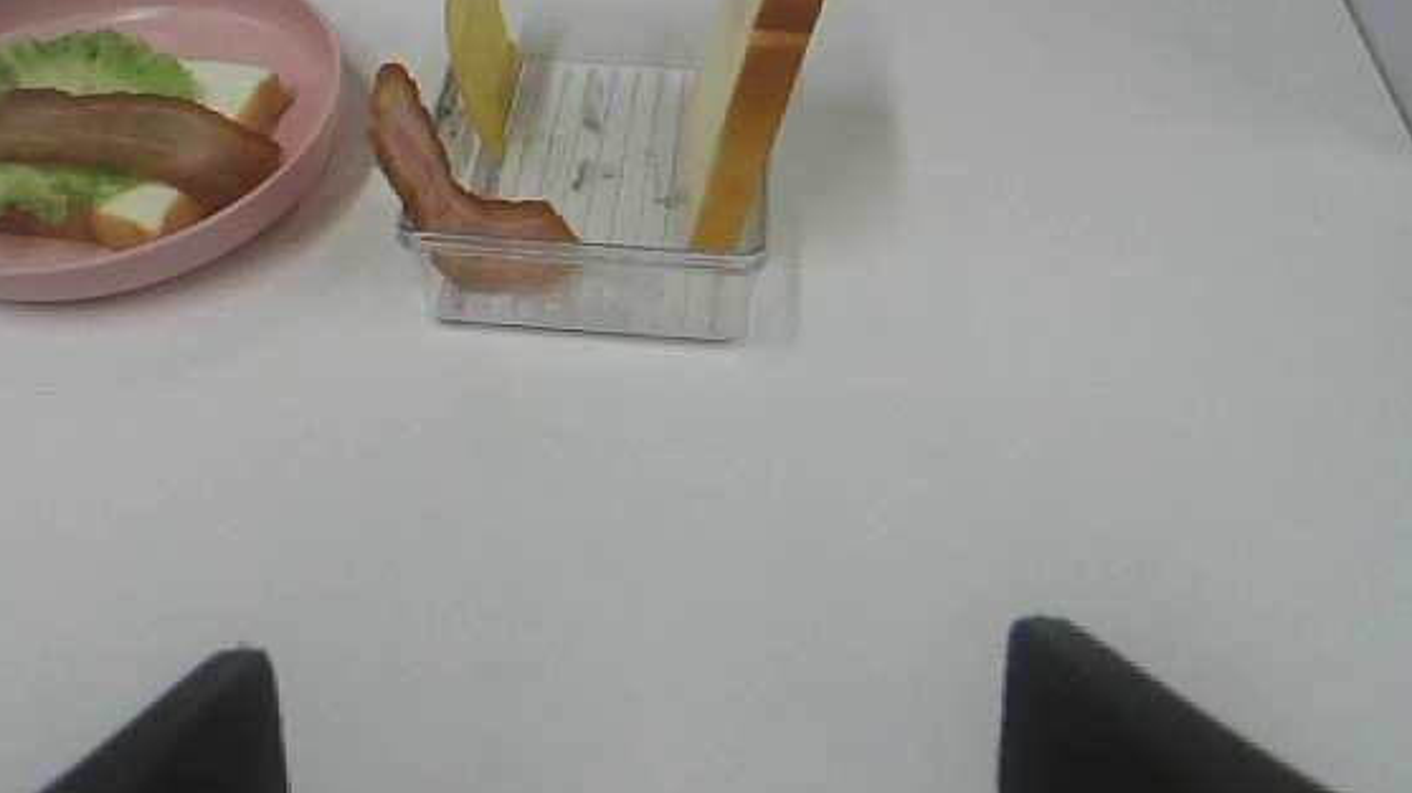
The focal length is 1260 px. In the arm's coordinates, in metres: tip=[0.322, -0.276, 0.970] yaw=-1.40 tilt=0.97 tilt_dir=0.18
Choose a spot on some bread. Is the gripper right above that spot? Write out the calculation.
Bread: pixel (761, 44)
Spot straight below the gripper: below the image
Error right in the image ≈ 0.050 m
Error up in the image ≈ 0.295 m
Image right, in the arm's axes = (cos(yaw), sin(yaw)) = (cos(-1.40), sin(-1.40)) = (0.170, -0.985)
Image up, in the arm's axes = (-sin(yaw), cos(yaw)) = (0.985, 0.170)
Move = error right × image right + error up × image up = 0.050 × (0.170, -0.985) + 0.295 × (0.985, 0.170) = (0.299, 0.001) m
Target = tip + move = (0.322, -0.276) + (0.299, 0.001) = (0.621, -0.275) m
Distance to move = √(0.299² + 0.001²) = 0.299 m
Lined up (within 0.02 m)? 0.299 ≥ 0.02, so no
